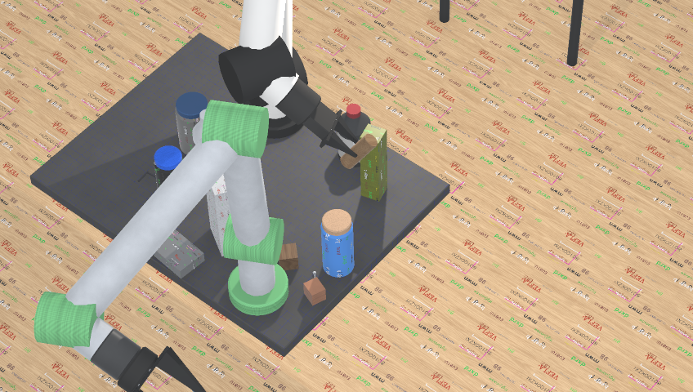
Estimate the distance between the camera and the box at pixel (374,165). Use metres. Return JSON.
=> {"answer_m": 3.84}
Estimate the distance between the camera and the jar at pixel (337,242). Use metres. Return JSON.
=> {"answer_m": 3.71}
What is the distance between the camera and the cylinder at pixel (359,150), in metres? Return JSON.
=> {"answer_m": 3.64}
